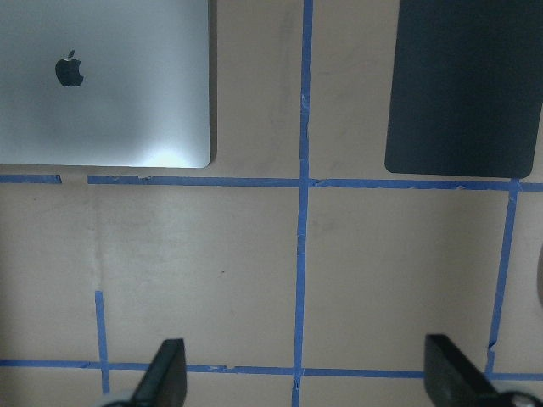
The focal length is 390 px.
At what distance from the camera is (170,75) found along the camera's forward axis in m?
0.424

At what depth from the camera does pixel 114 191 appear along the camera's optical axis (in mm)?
458

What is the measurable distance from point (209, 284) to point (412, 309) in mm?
246

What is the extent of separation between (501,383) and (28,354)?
59.9 centimetres

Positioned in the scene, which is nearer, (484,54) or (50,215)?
(484,54)

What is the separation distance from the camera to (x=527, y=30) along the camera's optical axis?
0.411m

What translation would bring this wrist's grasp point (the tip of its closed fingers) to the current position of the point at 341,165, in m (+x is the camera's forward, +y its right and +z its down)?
(0.285, 0.065, -0.100)

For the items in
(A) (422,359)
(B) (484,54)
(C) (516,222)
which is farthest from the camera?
(A) (422,359)

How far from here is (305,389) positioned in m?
0.499

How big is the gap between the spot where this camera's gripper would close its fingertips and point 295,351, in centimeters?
35.3

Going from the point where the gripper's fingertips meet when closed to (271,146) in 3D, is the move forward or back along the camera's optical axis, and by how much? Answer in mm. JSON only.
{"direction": "forward", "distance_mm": 283}

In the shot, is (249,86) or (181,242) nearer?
(249,86)

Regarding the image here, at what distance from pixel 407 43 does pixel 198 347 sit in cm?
42.7

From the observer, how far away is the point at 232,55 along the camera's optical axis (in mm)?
425

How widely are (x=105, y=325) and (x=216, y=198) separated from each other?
0.706ft

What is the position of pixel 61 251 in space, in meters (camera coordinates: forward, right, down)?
(0.474, -0.254, 0.058)

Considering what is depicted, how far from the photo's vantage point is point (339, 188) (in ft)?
1.476

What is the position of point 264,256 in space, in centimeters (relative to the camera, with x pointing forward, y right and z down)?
(46.8, -1.1, 6.3)

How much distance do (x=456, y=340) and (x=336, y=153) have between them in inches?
10.79

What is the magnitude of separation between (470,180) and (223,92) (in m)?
0.292

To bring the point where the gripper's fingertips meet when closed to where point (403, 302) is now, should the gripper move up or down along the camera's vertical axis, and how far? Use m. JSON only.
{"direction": "down", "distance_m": 0.061}

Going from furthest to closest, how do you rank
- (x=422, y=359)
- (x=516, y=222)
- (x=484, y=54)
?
(x=422, y=359) > (x=516, y=222) > (x=484, y=54)

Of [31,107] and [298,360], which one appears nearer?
[31,107]

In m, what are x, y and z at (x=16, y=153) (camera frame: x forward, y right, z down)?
(0.444, -0.290, -0.057)

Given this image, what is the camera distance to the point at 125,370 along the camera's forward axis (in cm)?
50.1

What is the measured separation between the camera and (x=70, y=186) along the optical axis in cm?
45.8

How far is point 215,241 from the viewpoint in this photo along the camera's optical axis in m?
0.466
